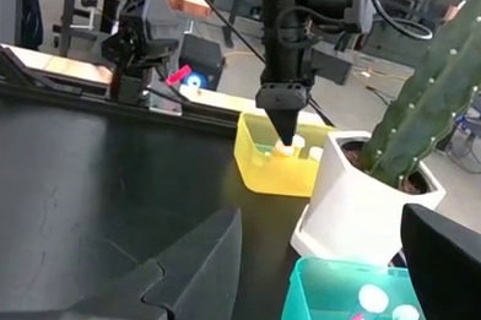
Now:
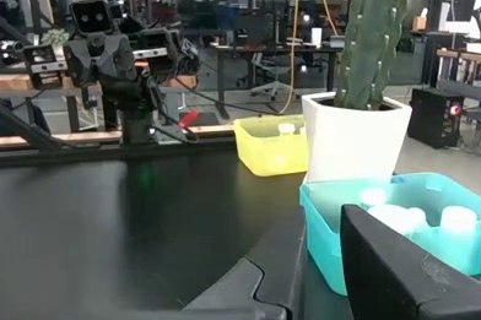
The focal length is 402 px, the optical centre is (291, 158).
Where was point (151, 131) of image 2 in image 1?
[144, 93]
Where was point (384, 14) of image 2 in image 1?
[461, 87]
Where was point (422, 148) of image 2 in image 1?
hidden
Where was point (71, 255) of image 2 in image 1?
[7, 265]
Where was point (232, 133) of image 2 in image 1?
[234, 119]
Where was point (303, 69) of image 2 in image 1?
hidden
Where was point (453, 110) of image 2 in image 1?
hidden
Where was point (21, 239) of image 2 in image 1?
out of view
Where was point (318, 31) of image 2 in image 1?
out of view
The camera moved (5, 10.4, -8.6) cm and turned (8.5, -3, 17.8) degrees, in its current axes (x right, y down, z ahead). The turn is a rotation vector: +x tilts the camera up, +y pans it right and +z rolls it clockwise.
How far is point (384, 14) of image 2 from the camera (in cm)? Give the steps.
In image 1: (461, 87)
Lens distortion: small
Without the rotation = (461, 87) rotated by (-8.5, 3, -17.8) degrees = (461, 94)
Parallax in y = 94 - 14 = 80 px
Pixels from centre = 94 - 158 = -64 px
Depth = (focal length * move down - pixels from centre * move ahead) / parallax = (402 * 10.4 - (-64) * (-8.6)) / 80 = (4180.8 - 550.4) / 80 = 3630.4 / 80 = 45.4 cm
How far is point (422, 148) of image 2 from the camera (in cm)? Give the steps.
In image 1: hidden, so can't triangulate
Estimated depth ≈ 333.8 cm
